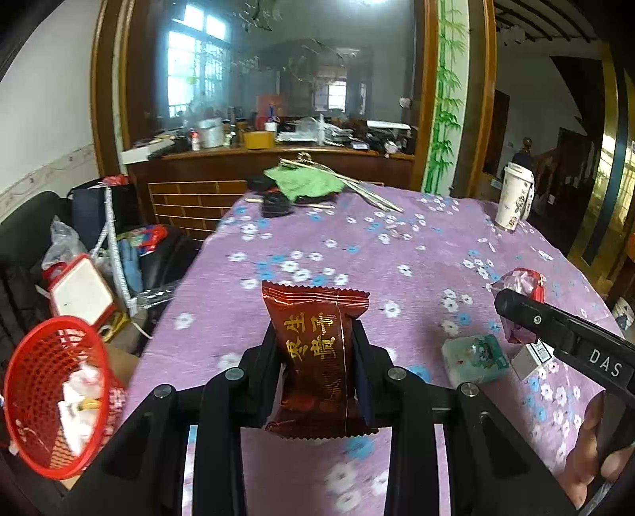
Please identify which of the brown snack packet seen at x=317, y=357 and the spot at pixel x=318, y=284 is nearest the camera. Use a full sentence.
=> In the comparison between the brown snack packet seen at x=317, y=357 and the spot at pixel x=318, y=284, the closer to the camera is the brown snack packet seen at x=317, y=357.
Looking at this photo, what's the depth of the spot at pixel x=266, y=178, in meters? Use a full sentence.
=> The range from the camera to the spot at pixel x=266, y=178 is 0.538 m.
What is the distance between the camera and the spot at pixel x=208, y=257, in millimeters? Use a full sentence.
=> The spot at pixel x=208, y=257 sits 356 mm from the camera.
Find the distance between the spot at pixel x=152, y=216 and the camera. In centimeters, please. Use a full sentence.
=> The spot at pixel x=152, y=216 lies at roughly 95.1 cm from the camera.
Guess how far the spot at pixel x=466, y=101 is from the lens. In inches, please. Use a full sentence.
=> The distance between the lens and the spot at pixel x=466, y=101 is 27.4 in.
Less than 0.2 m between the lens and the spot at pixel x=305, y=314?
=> Yes
